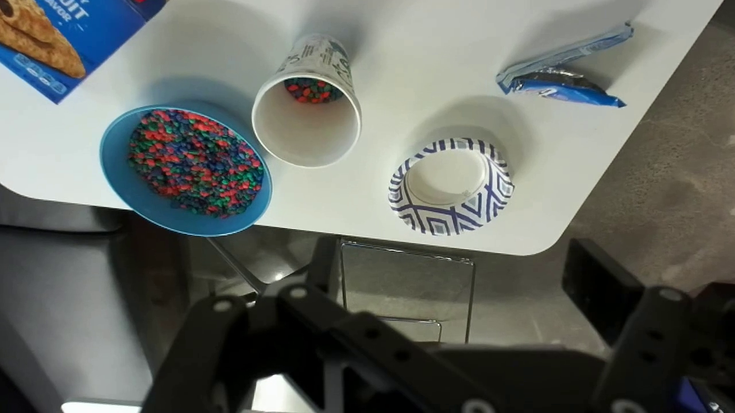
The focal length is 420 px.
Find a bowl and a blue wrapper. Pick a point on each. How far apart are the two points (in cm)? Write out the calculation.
Bowl: at (147, 205), depth ≈ 49.0 cm
Blue wrapper: at (565, 91), depth ≈ 41.0 cm
Gap across the image ≈ 46.3 cm
Depth gap = 49.0 - 41.0 = 8.0 cm
Straight-line distance = sqrt(gap across the image^2 + depth gap^2) = sqrt(46.3^2 + 8.0^2) = 47.0 cm
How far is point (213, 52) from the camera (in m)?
0.426
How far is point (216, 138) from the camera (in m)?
0.462
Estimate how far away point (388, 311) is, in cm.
208.9
